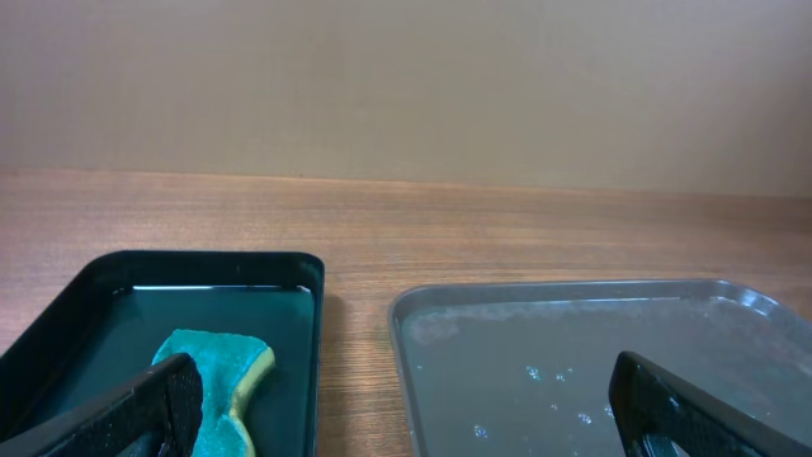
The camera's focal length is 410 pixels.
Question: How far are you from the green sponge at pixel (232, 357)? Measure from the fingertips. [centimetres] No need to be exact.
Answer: 21

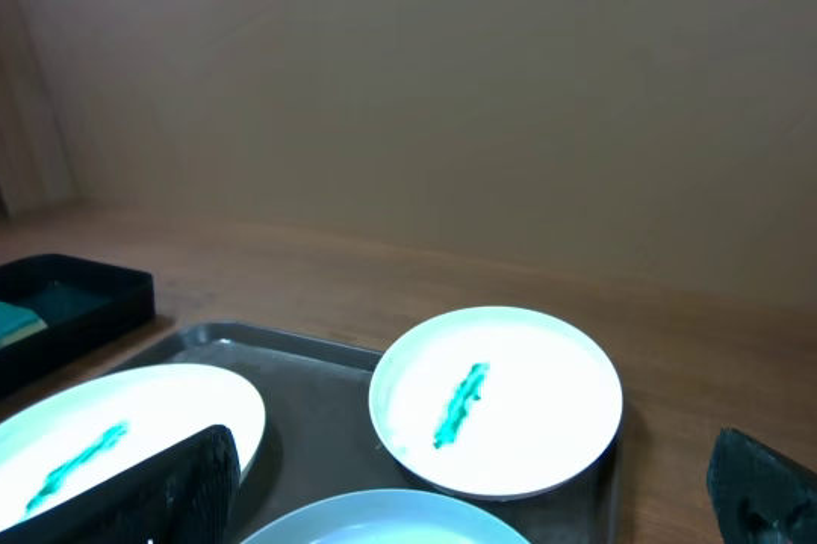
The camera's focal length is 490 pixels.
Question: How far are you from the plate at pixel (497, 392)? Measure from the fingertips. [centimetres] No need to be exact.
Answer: 30

